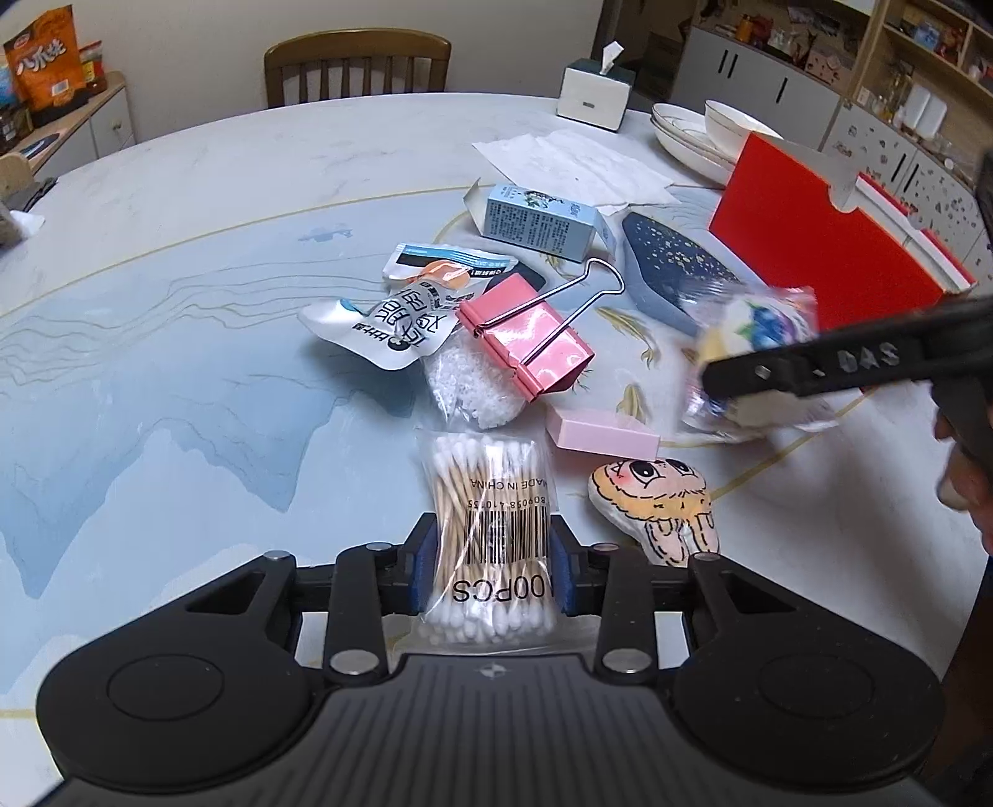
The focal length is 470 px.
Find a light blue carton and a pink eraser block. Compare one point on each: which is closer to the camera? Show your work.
Light blue carton: at (512, 214), depth ≈ 28.1 cm
Pink eraser block: at (577, 429), depth ≈ 17.2 cm
Compare the depths: 17.2 < 28.1
Closer: pink eraser block
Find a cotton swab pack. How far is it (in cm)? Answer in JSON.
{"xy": [491, 598], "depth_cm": 13.3}
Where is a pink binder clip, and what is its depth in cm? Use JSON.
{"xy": [522, 331], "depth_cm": 18.7}
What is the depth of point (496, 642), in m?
0.129
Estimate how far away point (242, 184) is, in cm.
32.0
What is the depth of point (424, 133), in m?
0.414
